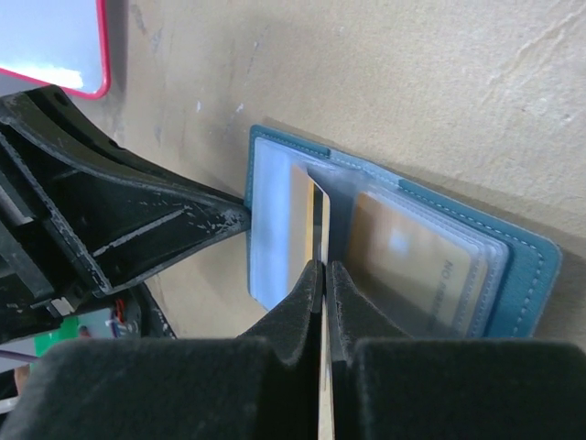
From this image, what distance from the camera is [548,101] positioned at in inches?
3.97

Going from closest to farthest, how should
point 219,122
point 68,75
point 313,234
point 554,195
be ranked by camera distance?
1. point 554,195
2. point 313,234
3. point 219,122
4. point 68,75

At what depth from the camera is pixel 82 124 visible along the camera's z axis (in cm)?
21.3

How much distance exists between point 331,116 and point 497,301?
99 mm

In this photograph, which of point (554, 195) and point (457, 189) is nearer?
point (554, 195)

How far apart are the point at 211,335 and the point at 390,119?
9.34 inches

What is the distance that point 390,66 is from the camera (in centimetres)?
14.1

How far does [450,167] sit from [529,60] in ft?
0.125

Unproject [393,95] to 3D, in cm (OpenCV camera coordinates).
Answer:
(3.6, -4.5, 14.2)

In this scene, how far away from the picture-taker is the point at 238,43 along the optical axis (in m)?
0.220

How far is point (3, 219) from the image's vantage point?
0.178 metres

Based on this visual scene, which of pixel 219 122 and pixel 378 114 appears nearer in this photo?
pixel 378 114

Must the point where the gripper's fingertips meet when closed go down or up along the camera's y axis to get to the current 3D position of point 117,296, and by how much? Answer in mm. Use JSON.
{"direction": "down", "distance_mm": 71}

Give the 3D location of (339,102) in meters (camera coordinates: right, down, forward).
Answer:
(0.019, -0.049, 0.165)

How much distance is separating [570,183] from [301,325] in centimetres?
8.0

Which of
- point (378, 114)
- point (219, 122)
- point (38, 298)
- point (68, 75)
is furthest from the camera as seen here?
point (68, 75)

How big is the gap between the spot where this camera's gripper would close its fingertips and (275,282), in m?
0.060

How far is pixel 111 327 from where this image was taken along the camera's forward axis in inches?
20.97

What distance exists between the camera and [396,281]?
0.451 feet

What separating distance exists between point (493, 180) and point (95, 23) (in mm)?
366

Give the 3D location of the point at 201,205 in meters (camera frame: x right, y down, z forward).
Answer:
(-0.047, -0.007, 0.214)

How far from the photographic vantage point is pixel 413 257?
12.9 cm

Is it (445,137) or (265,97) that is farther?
(265,97)

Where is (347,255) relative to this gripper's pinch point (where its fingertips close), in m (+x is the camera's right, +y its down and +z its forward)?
(0.010, -0.004, 0.009)

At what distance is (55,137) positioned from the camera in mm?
185

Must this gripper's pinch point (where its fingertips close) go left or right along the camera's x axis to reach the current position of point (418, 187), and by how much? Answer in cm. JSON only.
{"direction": "right", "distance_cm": 3.2}

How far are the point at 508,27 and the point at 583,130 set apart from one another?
3.6 cm
